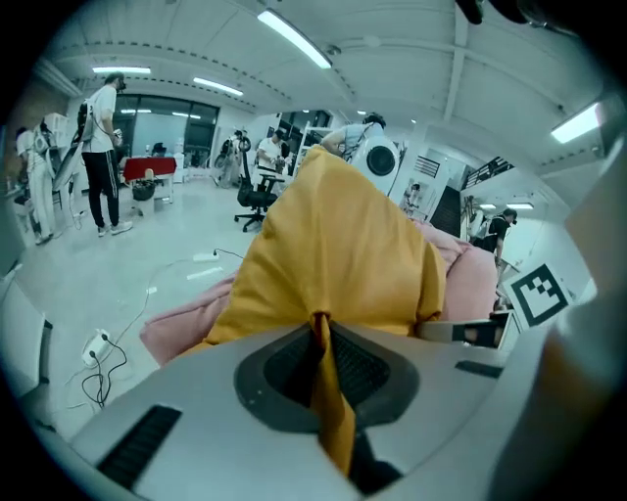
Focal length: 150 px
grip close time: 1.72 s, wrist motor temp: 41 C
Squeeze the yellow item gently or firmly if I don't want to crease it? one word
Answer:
Gently
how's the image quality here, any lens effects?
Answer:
It's a strongly distorted fisheye view with dark corners and a bluish-green cast.
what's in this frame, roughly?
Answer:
A gripper holds up a yellow cushion-like fabric item in front of pink fabric, with people and equipment in a bright white workshop behind it.
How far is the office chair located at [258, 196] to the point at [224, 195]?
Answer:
About 6.2 ft
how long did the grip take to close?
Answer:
The grip took 1.72 s to close.
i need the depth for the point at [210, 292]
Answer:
About 0.8 ft
